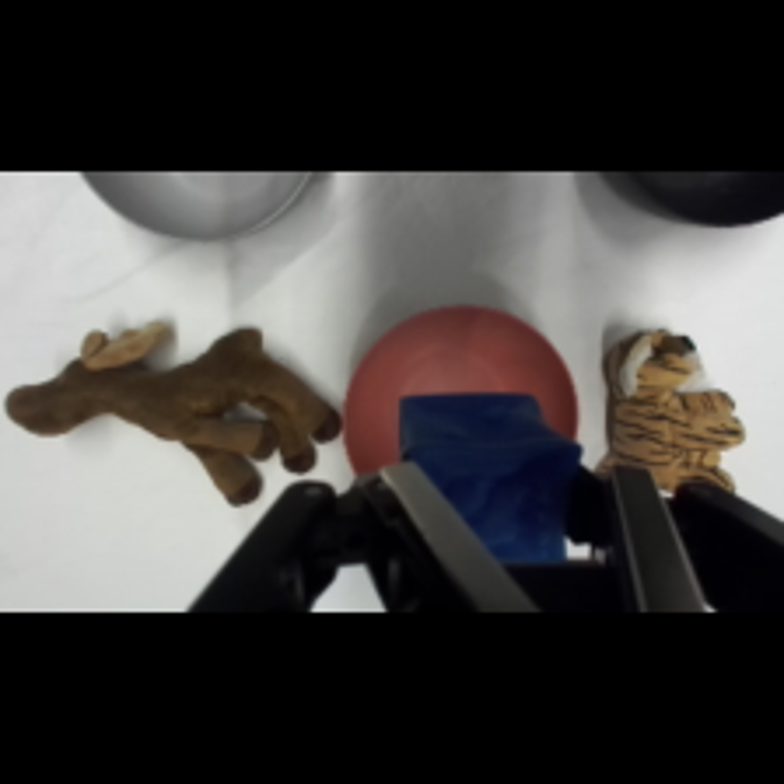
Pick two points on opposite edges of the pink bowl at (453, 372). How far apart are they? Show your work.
True size ≈ 16.6 cm
Edges: (344, 401), (565, 364)
Apparent size = sqrt((565 - 344)^2 + (401 - 364)^2) = 224 px
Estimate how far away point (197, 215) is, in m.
0.33
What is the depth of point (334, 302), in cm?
35.4
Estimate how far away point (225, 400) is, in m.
0.33
